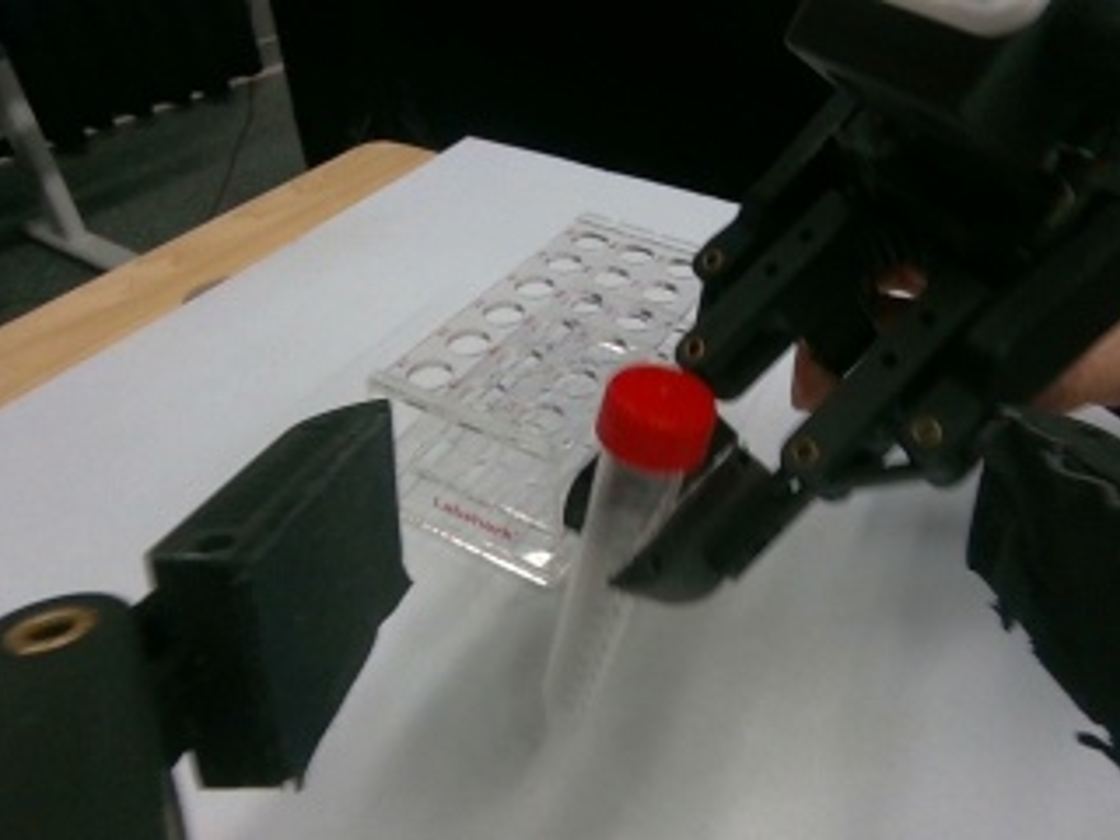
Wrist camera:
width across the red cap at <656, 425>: 2.0 centimeters
